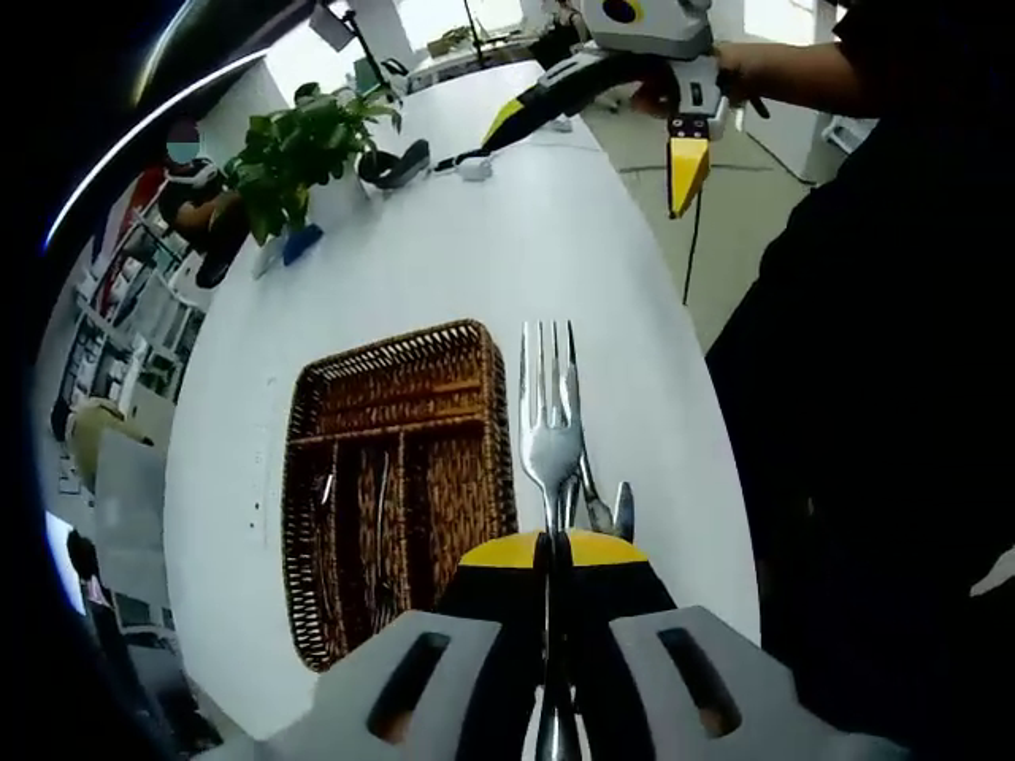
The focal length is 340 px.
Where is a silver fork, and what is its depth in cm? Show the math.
Pixel: (551, 436)
Opposite edges: (521, 428), (581, 426)
Apparent size = √((581 - 521)² + (428 - 426)²) = 60 px
True size ≈ 2.4 cm
Depth = focal length × true size / apparent size = 340 × 2.4 / 60 = 13.6 cm
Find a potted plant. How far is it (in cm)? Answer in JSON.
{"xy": [319, 146], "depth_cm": 33.3}
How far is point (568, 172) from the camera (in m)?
0.464
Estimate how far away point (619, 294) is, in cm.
34.8
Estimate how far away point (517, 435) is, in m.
0.303
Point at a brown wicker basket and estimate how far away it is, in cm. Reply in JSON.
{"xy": [417, 397], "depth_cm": 33.5}
